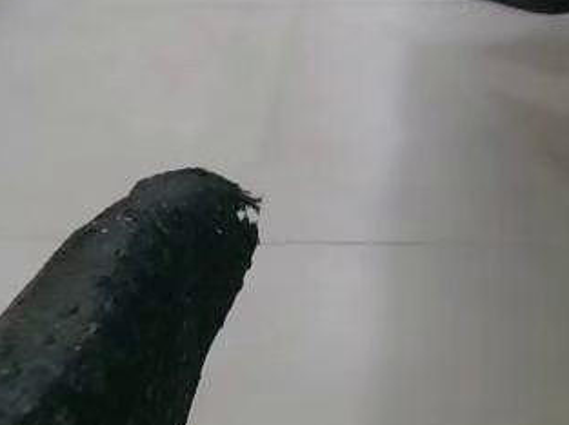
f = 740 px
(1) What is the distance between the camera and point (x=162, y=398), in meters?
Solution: 0.080 m
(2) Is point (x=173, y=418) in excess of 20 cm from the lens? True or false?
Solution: false
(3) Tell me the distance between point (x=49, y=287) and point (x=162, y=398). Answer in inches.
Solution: 0.6 in
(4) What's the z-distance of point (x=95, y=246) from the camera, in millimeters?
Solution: 80 mm
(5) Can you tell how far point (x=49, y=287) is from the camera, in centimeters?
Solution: 7.5 cm
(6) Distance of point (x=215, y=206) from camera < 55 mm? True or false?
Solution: false
